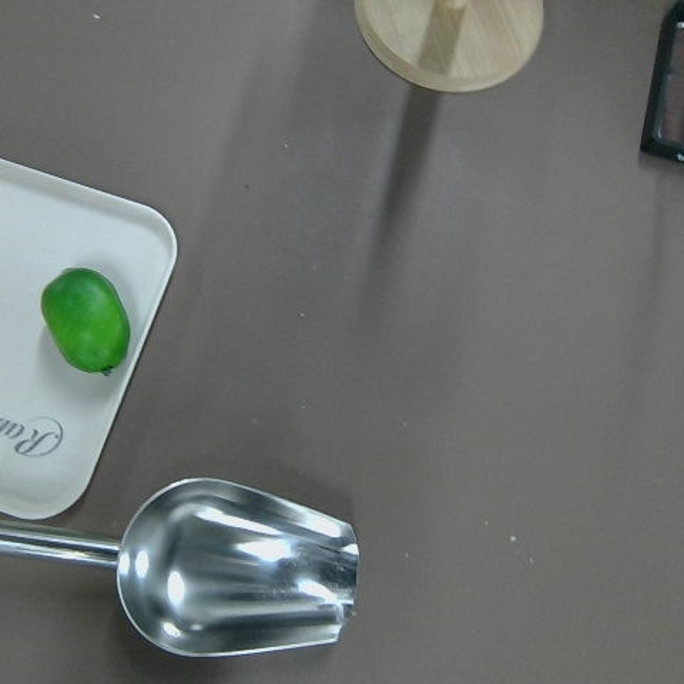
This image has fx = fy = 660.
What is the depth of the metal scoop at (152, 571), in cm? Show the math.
Physical size ≈ 7.8 cm
Endpoints: (152, 498), (152, 641)
Size in pixels = 641 − 498 = 143 px
Distance = focal length × physical size ÷ size in pixels = 660 × 7.8 ÷ 143 = 36.0 cm
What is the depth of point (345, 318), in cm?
46.2
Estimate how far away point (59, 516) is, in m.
0.420
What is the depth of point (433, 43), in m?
0.509
